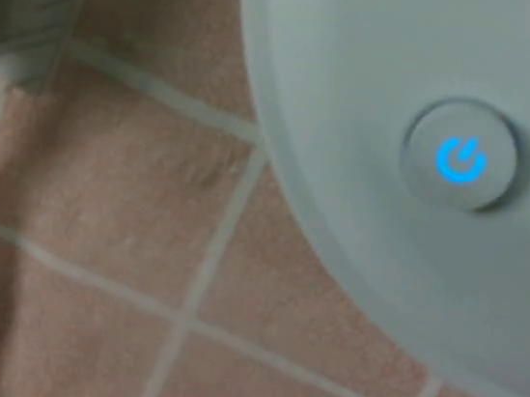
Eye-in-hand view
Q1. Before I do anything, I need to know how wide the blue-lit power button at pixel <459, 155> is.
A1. 1.5 centimeters

